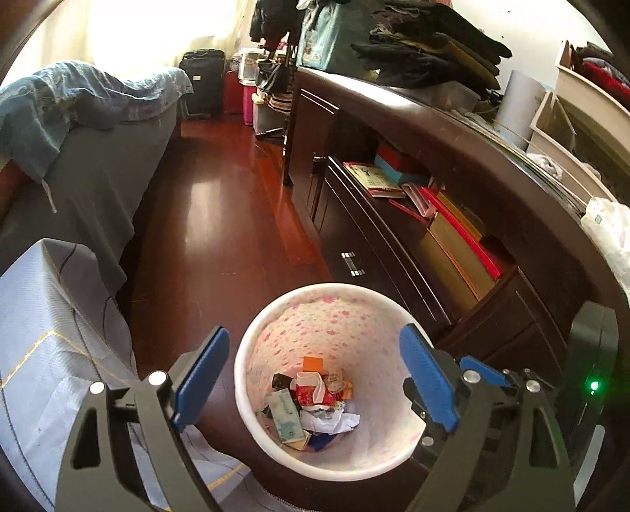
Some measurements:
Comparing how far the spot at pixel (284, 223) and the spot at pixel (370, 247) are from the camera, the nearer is the spot at pixel (370, 247).
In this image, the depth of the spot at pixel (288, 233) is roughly 40 in.
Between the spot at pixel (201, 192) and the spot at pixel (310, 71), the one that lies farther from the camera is the spot at pixel (201, 192).
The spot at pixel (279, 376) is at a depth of 16 in.
